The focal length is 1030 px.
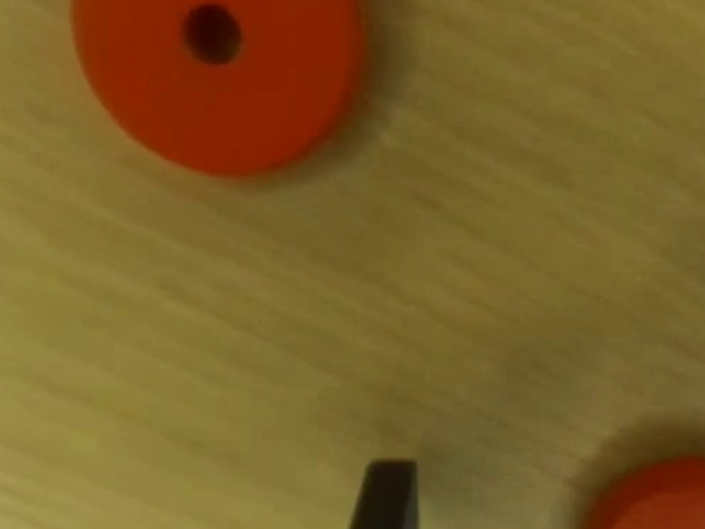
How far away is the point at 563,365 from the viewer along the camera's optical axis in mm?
157

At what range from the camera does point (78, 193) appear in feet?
0.52

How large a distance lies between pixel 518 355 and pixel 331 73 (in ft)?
0.17

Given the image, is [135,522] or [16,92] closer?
[16,92]

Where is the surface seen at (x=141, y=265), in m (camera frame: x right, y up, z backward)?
(-0.031, 0.000, -0.160)

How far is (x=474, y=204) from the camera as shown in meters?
0.15

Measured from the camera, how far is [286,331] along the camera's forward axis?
0.526ft

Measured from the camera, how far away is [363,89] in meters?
0.15

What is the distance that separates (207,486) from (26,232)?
0.05 metres

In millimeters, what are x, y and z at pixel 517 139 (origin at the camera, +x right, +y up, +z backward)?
(24, 18, -147)

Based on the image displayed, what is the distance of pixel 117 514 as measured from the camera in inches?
6.85

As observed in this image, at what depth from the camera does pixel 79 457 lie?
171 mm

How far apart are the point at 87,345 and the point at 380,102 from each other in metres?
0.06

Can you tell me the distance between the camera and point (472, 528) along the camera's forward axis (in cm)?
16.8

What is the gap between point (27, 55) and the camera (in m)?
0.15

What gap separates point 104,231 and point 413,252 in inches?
1.77

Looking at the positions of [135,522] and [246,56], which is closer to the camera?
[246,56]

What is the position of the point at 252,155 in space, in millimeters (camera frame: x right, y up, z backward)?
(-13, 14, -143)

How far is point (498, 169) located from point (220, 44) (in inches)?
1.62

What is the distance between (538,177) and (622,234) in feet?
0.05
